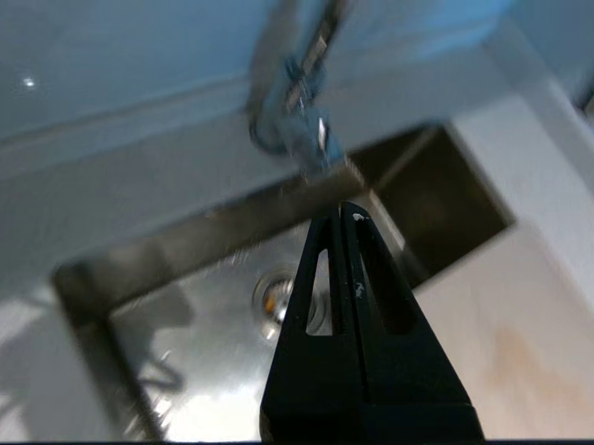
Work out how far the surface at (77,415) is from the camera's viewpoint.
approx. 309 mm
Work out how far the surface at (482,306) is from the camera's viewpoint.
approx. 439 mm
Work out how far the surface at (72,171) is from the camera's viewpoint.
approx. 376 mm
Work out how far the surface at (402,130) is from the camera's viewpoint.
approx. 522 mm
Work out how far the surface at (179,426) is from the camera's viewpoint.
approx. 516 mm
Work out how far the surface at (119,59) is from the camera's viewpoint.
approx. 314 mm
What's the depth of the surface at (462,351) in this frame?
approx. 412 mm
